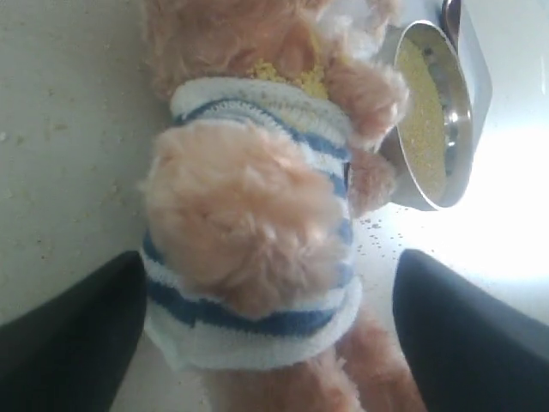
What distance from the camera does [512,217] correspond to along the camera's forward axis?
25.88 inches

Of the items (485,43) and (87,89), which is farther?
(485,43)

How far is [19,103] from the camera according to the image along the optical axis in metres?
0.173

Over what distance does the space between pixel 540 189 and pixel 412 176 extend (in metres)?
0.665

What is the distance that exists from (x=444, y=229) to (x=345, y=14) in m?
0.352

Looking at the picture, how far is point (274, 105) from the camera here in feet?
0.522

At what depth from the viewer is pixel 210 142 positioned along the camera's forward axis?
0.343 feet

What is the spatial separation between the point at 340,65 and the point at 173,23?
2.65 inches

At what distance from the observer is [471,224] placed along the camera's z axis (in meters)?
0.532

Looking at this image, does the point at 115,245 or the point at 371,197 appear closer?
the point at 115,245

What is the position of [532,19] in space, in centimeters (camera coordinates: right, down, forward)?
(53.3, -34.5, 87.6)

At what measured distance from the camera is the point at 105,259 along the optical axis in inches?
7.59

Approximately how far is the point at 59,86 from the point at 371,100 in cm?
13.4

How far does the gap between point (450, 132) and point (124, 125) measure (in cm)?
28.5

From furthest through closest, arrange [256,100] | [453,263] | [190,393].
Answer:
[453,263]
[190,393]
[256,100]

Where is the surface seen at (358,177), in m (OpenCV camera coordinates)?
(0.052, -0.006, 0.255)

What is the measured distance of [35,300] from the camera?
0.562ft

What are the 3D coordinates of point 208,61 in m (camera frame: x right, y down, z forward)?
(-0.025, -0.049, 0.164)

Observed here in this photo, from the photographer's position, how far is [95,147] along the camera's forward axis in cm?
19.4

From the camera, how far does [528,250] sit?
2.325 ft

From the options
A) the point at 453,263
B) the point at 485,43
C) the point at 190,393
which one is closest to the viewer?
the point at 190,393

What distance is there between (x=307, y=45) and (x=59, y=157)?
0.115m

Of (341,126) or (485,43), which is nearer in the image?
(341,126)
